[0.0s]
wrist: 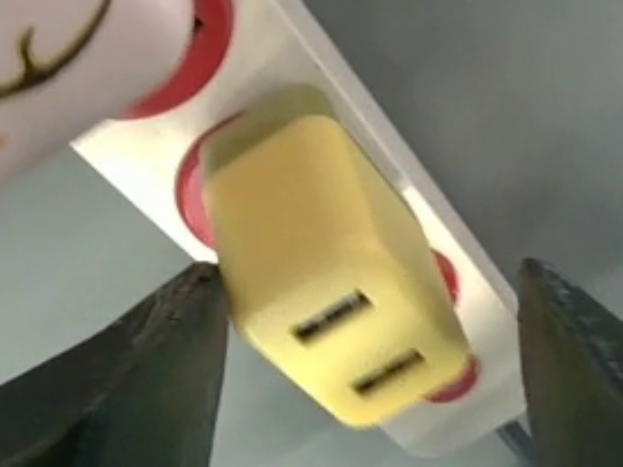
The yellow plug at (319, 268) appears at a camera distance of one hundred thirty-one millimetres.
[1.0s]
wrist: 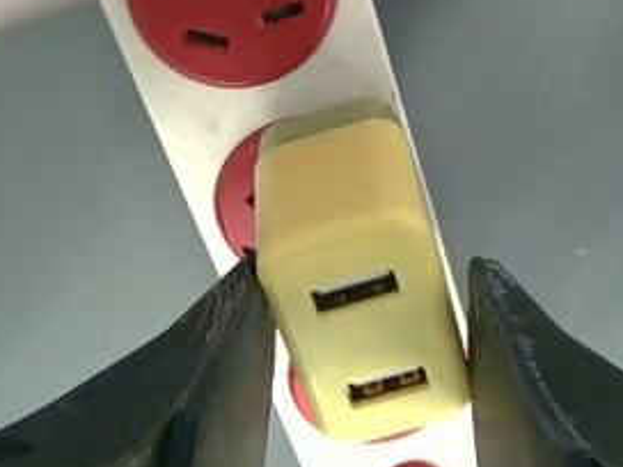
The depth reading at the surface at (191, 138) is one hundred sixty-four millimetres.
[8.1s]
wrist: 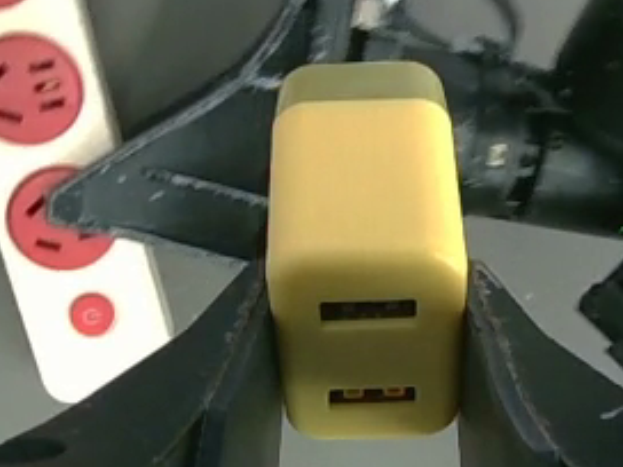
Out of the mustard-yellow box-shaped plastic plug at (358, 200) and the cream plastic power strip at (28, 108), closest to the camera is the mustard-yellow box-shaped plastic plug.
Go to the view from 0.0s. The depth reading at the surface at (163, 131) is one hundred sixty millimetres.
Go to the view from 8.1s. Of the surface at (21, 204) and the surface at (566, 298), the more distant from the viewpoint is the surface at (566, 298).
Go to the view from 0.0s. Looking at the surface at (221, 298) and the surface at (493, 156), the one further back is the surface at (493, 156).
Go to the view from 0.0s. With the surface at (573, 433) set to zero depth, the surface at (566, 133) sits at one hundred seventeen millimetres.
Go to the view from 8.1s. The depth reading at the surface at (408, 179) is one hundred twenty-four millimetres.
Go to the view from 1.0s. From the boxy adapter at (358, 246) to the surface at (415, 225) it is nine millimetres.
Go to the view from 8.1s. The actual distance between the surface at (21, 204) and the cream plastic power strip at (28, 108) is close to thirty-three millimetres.
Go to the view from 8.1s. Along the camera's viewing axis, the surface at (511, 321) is one hundred thirteen millimetres out.
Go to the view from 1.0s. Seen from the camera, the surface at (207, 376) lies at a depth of ninety-seven millimetres.
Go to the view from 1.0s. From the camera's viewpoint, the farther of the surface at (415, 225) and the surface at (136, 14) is the surface at (136, 14).
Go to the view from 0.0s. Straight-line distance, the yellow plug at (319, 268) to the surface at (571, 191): one hundred twenty-six millimetres.
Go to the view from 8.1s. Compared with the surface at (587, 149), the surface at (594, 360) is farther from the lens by two hundred thirty-five millimetres.
